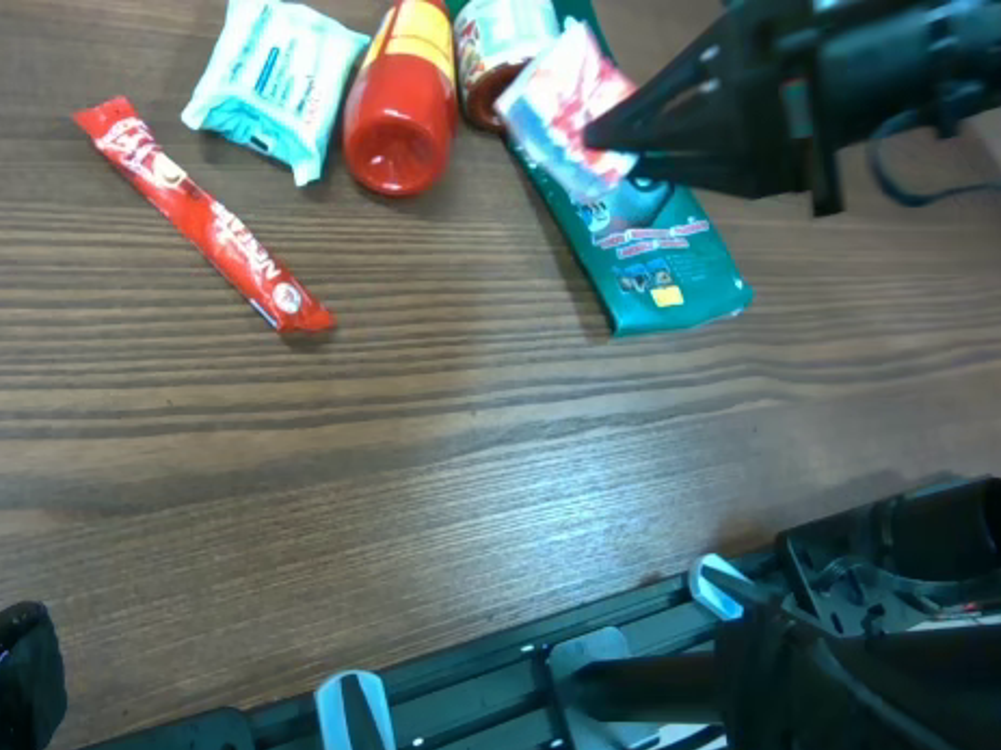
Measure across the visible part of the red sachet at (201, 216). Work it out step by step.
Physical size ≈ 14.8 cm
Endpoints: (96, 106), (309, 330)
Size in the image = √((309 − 96)² + (330 − 106)²) = 309 px
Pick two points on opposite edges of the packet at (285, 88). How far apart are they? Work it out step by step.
Physical size ≈ 6.8 cm
Endpoints: (211, 57), (336, 110)
Size in the image = √((336 − 211)² + (110 − 57)²) = 136 px
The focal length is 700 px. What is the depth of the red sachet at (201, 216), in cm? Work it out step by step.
Depth = focal length × physical size ÷ size in the image = 700 × 14.8 ÷ 309 = 33.5 cm
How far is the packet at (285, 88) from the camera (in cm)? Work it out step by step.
Depth = focal length × physical size ÷ size in the image = 700 × 6.8 ÷ 136 = 35.0 cm
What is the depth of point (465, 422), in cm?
36.2
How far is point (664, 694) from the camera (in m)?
0.259
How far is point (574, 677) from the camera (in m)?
0.301
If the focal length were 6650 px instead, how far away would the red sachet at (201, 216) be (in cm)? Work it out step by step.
Depth = focal length × physical size ÷ size in the image = 6650 × 14.8 ÷ 309 = 318.5 cm
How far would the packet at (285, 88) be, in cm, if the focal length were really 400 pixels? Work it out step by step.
Depth = focal length × physical size ÷ size in the image = 400 × 6.8 ÷ 136 = 20.0 cm
